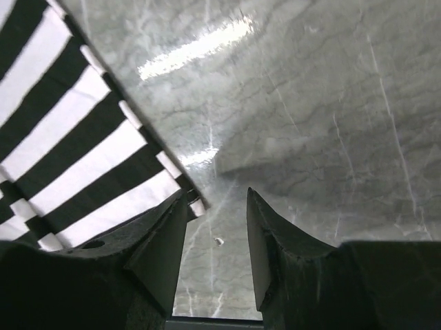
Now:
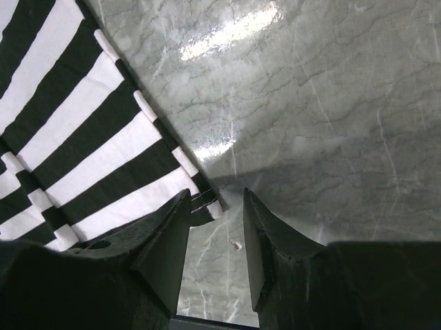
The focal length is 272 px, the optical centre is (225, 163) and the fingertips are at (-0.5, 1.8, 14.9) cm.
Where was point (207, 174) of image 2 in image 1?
[190, 175]
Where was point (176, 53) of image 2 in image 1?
[159, 66]
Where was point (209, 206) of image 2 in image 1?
[192, 205]
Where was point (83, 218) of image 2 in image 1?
[68, 226]
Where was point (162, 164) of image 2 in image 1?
[147, 168]
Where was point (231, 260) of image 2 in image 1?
[214, 256]
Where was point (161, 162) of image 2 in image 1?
[146, 166]
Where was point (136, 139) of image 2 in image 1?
[122, 145]
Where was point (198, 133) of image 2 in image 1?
[180, 137]
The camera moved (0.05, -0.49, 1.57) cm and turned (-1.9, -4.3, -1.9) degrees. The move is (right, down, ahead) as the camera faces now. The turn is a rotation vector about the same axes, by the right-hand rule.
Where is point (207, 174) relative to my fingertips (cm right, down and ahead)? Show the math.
Match in image 1: (190, 175)
Lens distortion: small
Corrected for the turn = (190, 175) rotated by (1.9, 4.3, 1.9) degrees = (210, 165)
Shift in y = 165 - 174 = -9 px, too small to triangulate
Depth ~ 15.7 cm
Right of the camera = (x - centre x) * depth / focal length = (207 - 225) * 15.7 / 272 = -1.0 cm
Down from the camera = (y - centre y) * depth / focal length = (174 - 163) * 15.7 / 272 = 0.6 cm
Offset = (right, down, depth) - fingertips = (-1.0, 0.6, 15.7) - (-0.5, 1.8, 14.9) = (-0.5, -1.2, 0.8) cm
Between the fingers? maybe
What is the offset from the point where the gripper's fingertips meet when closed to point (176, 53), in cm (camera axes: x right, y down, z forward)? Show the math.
Match in image 1: (159, 66)
Lens distortion: small
Corrected for the turn = (159, 66) rotated by (1.9, 4.3, 1.9) degrees = (183, 55)
Shift in x = 183 - 176 = 7 px, too small to triangulate
Depth ~ 13.4 cm
Right of the camera = (x - centre x) * depth / focal length = (176 - 225) * 13.4 / 272 = -2.4 cm
Down from the camera = (y - centre y) * depth / focal length = (53 - 163) * 13.4 / 272 = -5.4 cm
Offset = (right, down, depth) - fingertips = (-2.4, -5.4, 13.4) - (-0.5, 1.8, 14.9) = (-1.9, -7.2, -1.5) cm
Between the fingers? no
